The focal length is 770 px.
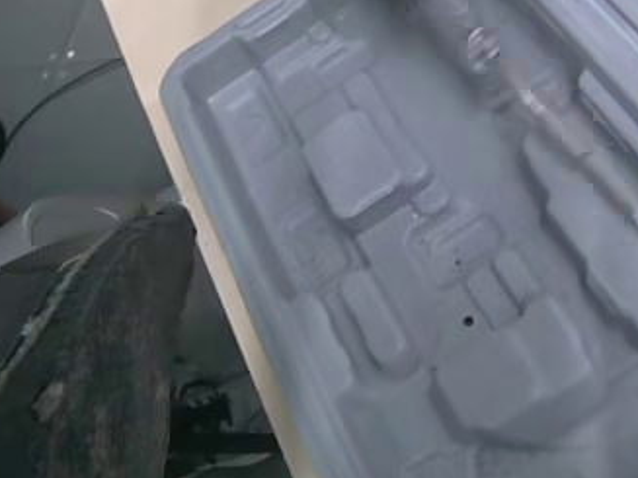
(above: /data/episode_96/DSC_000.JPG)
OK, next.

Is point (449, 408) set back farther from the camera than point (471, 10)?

No

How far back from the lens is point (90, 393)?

7.1 centimetres

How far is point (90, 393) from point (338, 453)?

13.5 centimetres

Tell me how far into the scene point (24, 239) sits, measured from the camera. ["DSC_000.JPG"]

42.6 centimetres

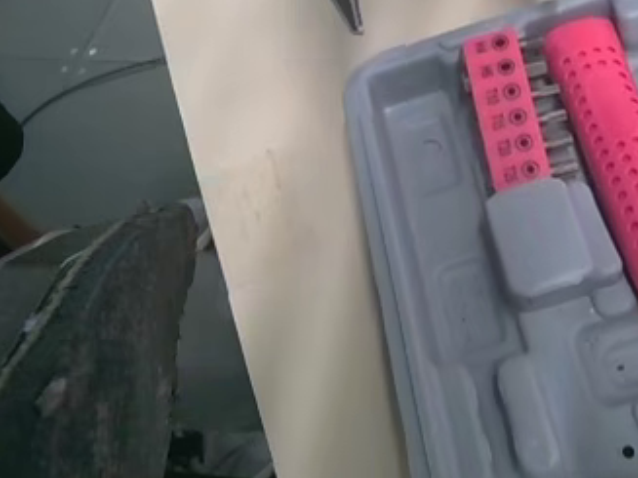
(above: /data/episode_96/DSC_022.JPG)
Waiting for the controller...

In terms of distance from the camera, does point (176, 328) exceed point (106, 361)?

Yes

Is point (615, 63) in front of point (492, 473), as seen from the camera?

No

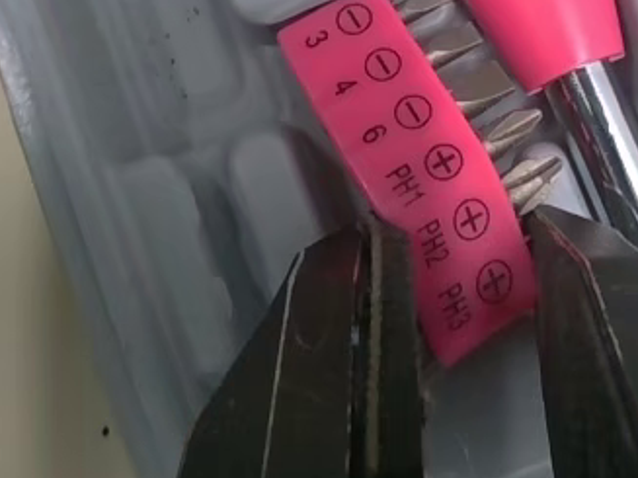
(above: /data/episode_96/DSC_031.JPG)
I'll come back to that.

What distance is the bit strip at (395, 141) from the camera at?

9.9 centimetres

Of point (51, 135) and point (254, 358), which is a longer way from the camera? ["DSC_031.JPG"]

Point (51, 135)

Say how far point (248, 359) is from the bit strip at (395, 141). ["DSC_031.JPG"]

4.0 centimetres

